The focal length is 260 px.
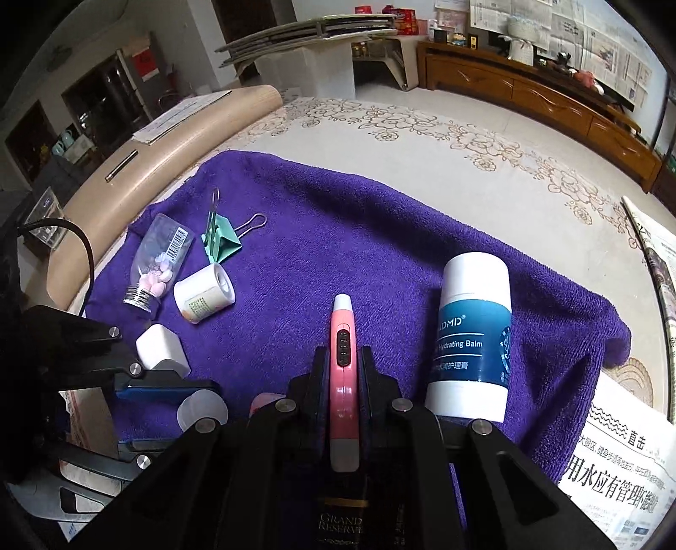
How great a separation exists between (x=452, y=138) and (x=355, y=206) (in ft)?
0.583

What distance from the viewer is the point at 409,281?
0.147m

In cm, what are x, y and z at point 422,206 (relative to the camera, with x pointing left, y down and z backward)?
(-4.4, -4.5, -13.4)

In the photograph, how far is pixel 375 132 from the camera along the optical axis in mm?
259

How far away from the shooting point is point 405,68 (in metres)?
1.252

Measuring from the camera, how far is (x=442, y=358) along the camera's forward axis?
9.6cm

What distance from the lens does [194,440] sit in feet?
0.190

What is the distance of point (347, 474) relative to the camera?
90mm

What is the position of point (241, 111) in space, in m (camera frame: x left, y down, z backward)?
(0.163, -0.285, -0.324)

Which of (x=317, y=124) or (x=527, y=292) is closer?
(x=527, y=292)

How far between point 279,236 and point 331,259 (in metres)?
0.047

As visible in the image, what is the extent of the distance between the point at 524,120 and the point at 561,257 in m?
1.678

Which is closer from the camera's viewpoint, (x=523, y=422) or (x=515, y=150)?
(x=523, y=422)

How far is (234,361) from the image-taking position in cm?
13.7

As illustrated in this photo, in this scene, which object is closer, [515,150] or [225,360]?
[225,360]

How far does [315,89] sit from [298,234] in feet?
4.411

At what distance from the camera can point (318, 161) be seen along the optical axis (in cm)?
24.0

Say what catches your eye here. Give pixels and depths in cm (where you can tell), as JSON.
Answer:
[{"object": "dark box marked Grand Reserve", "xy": [340, 525]}, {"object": "white block", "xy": [161, 349], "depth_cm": 12.0}]
